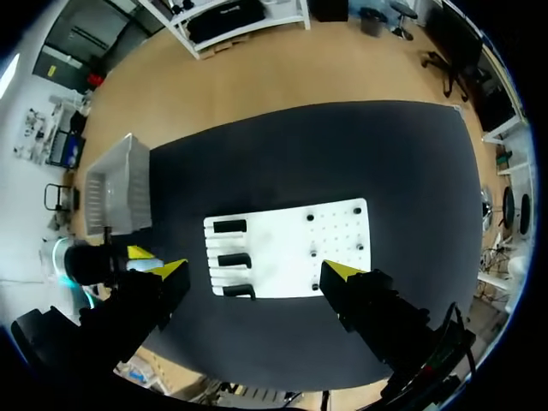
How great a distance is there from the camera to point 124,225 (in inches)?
17.05

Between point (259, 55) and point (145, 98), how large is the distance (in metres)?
1.346

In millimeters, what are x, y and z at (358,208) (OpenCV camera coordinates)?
(158, 14, 271)

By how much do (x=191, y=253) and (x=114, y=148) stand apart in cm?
36.1

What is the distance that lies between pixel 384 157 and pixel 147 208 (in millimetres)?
524

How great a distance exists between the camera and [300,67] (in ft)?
3.524

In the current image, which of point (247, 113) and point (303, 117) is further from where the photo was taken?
point (247, 113)

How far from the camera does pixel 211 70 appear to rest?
4.252 feet

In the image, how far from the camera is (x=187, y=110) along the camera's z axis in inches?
51.51

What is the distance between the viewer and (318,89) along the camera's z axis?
1.027 meters

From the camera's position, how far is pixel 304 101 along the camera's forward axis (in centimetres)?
104.9

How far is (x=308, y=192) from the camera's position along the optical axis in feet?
0.983

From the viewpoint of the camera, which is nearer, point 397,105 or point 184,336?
point 397,105

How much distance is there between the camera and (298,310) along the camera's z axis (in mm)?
286

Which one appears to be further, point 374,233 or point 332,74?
point 332,74

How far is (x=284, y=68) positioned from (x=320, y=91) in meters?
0.362

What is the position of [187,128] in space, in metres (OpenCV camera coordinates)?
(-0.592, -0.567, 1.281)

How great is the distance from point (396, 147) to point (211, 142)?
0.372 metres

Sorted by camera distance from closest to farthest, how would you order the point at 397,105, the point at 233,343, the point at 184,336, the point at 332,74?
the point at 397,105, the point at 233,343, the point at 184,336, the point at 332,74

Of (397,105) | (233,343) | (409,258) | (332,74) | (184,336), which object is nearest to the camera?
(409,258)

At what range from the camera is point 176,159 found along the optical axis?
37.9 cm

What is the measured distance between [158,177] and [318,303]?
444mm

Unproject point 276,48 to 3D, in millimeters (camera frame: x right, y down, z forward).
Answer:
(124, -1298, 1144)
